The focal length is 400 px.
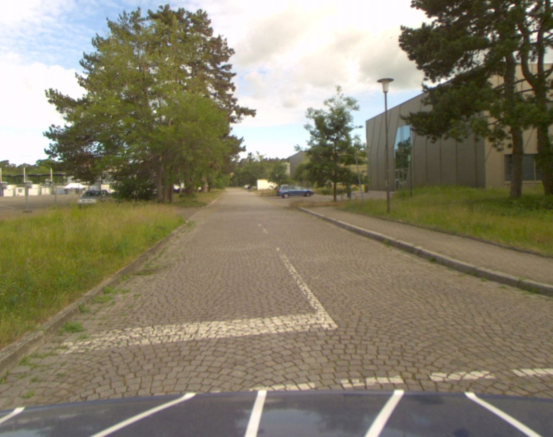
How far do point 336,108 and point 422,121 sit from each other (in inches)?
326

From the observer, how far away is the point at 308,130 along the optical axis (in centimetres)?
2793

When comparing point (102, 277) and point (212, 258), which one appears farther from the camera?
point (212, 258)

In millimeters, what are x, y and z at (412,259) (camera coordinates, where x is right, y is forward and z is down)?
(3061, 9378, 909)

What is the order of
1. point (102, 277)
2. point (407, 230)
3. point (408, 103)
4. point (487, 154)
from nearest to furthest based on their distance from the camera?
point (102, 277), point (407, 230), point (487, 154), point (408, 103)

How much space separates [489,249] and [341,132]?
737 inches

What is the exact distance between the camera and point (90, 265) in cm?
767

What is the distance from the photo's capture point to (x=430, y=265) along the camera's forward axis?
8520 millimetres

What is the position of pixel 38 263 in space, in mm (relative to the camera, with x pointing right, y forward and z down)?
(-4511, 7563, 843)

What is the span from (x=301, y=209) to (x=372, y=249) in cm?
1423

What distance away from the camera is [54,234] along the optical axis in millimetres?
10322

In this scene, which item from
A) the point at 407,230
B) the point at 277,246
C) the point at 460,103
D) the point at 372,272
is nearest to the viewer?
the point at 372,272

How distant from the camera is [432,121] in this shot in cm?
2010

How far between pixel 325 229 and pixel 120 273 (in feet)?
30.1

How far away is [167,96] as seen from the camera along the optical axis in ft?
96.9

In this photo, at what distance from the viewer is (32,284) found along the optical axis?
6.16 meters

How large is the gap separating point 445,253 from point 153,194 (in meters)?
27.0

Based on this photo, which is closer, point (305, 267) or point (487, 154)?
point (305, 267)

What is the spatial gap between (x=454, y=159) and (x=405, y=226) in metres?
24.6

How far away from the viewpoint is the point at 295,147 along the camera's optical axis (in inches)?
1063

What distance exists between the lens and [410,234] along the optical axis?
12.2 meters

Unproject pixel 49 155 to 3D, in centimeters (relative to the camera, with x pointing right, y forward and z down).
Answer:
(-2016, 3486, -557)

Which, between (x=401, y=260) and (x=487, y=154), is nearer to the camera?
(x=401, y=260)
